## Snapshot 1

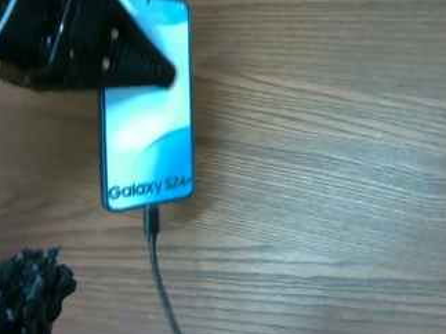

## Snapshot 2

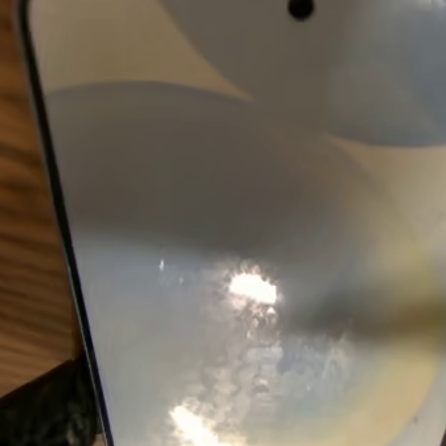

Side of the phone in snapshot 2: right.
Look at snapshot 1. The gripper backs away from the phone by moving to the right.
